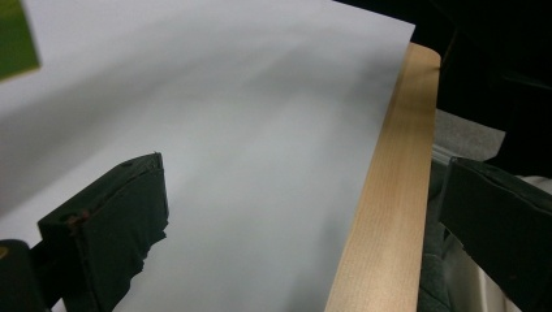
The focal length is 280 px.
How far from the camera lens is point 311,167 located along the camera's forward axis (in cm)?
20.1

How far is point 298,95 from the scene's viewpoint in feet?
0.858

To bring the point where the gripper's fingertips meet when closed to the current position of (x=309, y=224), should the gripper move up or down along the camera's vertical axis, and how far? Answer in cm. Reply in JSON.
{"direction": "down", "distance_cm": 3.3}

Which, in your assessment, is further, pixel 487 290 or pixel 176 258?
pixel 487 290

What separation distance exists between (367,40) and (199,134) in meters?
0.282

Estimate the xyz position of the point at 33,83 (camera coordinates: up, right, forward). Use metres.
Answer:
(0.057, -0.191, 0.220)

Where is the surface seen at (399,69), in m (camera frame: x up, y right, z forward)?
(0.103, 0.145, 0.332)

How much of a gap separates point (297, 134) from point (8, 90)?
22.0 cm

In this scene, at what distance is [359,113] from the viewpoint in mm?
257

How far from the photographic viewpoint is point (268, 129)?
0.730 feet

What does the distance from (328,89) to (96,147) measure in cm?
20.3

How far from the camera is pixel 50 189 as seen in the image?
0.520ft

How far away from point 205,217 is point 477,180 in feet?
0.427

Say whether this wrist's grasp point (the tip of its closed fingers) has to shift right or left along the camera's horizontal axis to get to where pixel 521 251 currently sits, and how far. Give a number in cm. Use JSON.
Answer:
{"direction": "right", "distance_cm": 4.8}

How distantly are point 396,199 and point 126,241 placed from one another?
7.71 inches

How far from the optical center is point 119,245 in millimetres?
67

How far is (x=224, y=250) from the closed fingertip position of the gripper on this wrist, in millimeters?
66

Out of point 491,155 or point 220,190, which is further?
point 491,155

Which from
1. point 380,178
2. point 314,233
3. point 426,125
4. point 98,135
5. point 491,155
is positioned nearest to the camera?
point 314,233

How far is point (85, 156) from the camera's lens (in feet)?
0.583

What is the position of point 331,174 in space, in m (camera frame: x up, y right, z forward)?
(-0.013, 0.039, 0.199)

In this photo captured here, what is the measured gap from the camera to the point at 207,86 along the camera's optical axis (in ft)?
0.820

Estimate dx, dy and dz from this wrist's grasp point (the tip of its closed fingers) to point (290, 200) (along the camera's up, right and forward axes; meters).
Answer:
(-0.021, 0.000, 0.065)

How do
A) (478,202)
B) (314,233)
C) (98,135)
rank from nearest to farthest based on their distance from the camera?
(478,202) → (314,233) → (98,135)

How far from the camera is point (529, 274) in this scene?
6.4cm

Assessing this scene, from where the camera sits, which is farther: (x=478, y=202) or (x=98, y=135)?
(x=98, y=135)

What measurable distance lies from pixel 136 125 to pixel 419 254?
21.5cm
